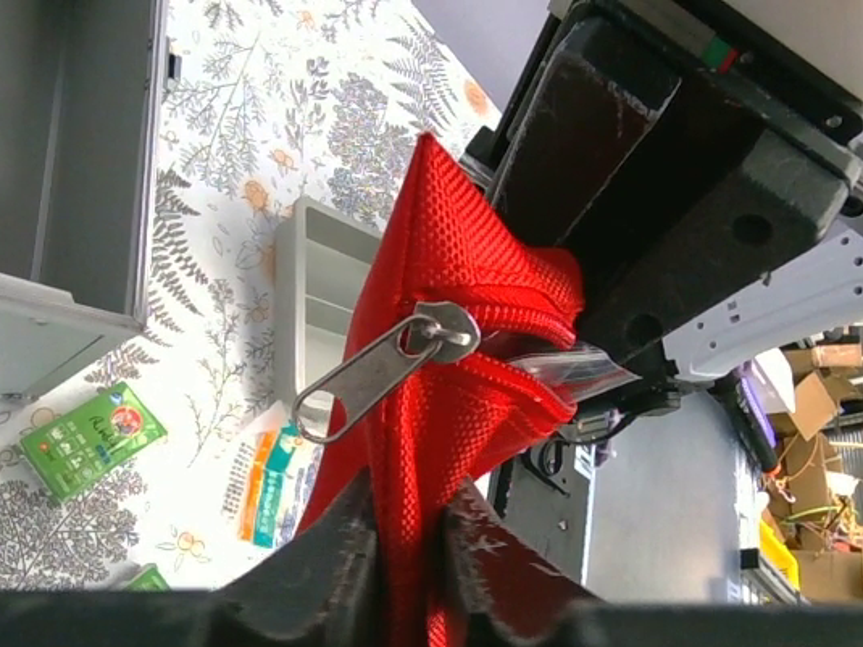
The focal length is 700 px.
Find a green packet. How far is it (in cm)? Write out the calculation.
Pixel: (87, 442)
Opposite edges: (38, 473), (142, 405)
Span in the image = sqrt((142 - 38)**2 + (473 - 405)**2) = 124 px
Physical span ~ 5.7 cm
Depth = focal length * physical span / span in the image = 700 * 5.7 / 124 = 32.2 cm
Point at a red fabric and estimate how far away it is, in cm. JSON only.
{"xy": [471, 410], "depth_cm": 11.7}
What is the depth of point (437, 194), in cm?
11.2
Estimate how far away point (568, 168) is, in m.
0.14
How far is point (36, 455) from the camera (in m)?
0.31
